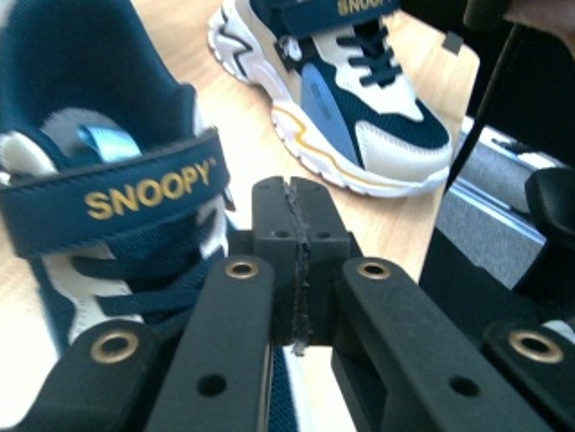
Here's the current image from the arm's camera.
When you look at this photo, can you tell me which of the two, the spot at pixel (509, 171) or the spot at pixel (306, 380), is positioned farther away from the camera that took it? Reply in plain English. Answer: Of the two, the spot at pixel (509, 171) and the spot at pixel (306, 380), the farther is the spot at pixel (509, 171).
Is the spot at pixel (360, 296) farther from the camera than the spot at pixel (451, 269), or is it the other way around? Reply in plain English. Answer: Checking the spot at pixel (360, 296) against the spot at pixel (451, 269), the farther from the camera turns out to be the spot at pixel (451, 269).
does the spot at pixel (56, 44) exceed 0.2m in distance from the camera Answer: Nope
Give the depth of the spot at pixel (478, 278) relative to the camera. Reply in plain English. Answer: Seen from the camera, the spot at pixel (478, 278) lies at a depth of 0.362m.
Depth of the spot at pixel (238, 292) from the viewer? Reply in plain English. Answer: Seen from the camera, the spot at pixel (238, 292) lies at a depth of 0.067m.
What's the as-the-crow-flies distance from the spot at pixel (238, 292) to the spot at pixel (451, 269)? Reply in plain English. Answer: The Euclidean distance from the spot at pixel (238, 292) to the spot at pixel (451, 269) measures 0.324m.
